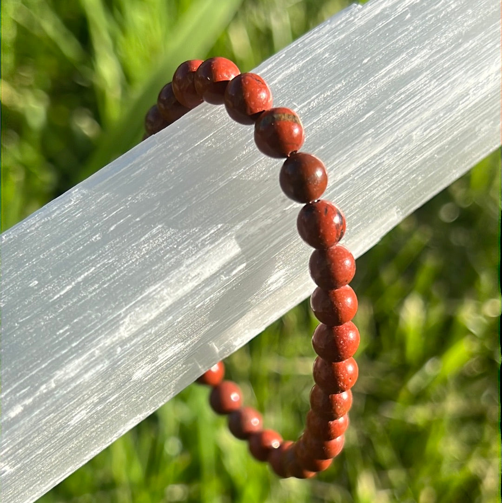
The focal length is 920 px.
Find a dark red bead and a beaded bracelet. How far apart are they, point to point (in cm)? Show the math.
Dark red bead: pixel (320, 224), depth ≈ 14.6 cm
Beaded bracelet: pixel (322, 265), depth ≈ 14.9 cm
Difference across the image ≈ 0.7 cm
Depth difference = 14.9 - 14.6 = 0.3 cm
Straight-line distance = sqrt(difference across the image^2 + depth difference^2) = sqrt(0.7^2 + 0.3^2) = 0.8 cm
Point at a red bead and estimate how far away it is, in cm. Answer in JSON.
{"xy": [247, 98], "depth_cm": 14.5}
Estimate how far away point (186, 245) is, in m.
0.152
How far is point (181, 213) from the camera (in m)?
0.151
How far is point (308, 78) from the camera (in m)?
0.159
